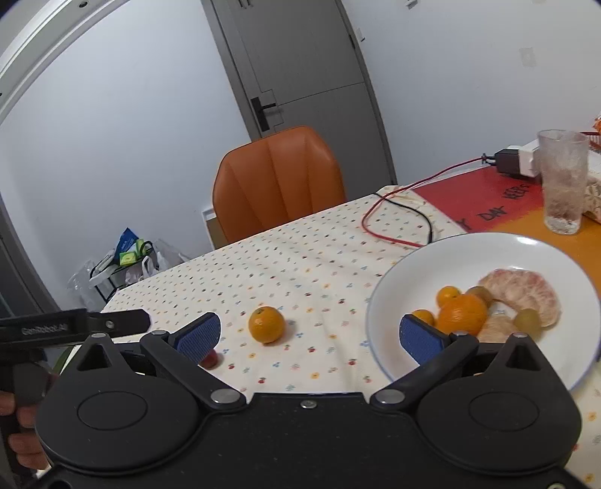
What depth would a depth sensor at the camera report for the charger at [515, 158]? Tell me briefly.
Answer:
About 0.402 m from the camera.
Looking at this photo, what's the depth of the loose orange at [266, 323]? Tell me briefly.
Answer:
Looks like 0.280 m.
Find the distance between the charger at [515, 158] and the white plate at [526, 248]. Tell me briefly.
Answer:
Close to 0.296 m.
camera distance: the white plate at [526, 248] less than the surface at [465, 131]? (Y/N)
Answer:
Y.
